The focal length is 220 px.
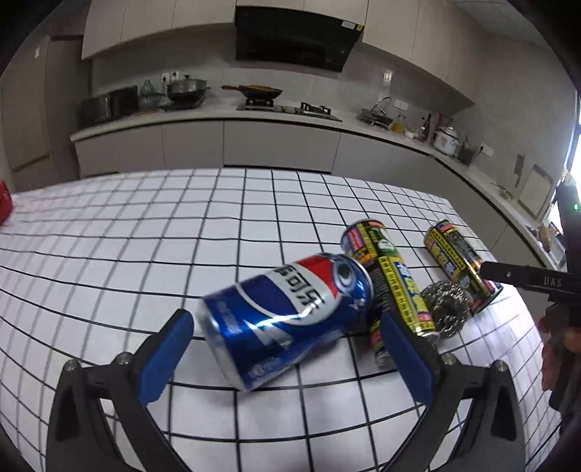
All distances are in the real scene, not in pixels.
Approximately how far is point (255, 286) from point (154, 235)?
7.21 inches

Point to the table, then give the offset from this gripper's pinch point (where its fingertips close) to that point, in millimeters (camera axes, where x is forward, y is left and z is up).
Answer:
(182, 225), offset (129, 128, 63)

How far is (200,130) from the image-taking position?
1248 mm

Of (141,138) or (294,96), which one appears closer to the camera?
(141,138)

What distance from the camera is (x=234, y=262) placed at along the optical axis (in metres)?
0.23

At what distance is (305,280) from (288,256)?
4.21 inches

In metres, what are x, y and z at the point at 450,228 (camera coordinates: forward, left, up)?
(0.243, -0.229, 0.026)

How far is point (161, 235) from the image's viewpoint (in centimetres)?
24.1

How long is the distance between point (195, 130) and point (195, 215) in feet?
4.24

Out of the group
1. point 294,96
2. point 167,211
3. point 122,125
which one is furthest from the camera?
point 294,96

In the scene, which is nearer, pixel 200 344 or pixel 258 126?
pixel 200 344

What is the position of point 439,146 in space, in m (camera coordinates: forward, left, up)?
(1.527, -1.441, 0.936)

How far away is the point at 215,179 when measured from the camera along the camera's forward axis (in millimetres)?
355

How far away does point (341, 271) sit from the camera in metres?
0.15

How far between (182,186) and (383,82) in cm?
215.3

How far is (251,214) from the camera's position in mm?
294

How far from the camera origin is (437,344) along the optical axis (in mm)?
172

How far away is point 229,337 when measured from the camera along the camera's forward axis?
0.10 m
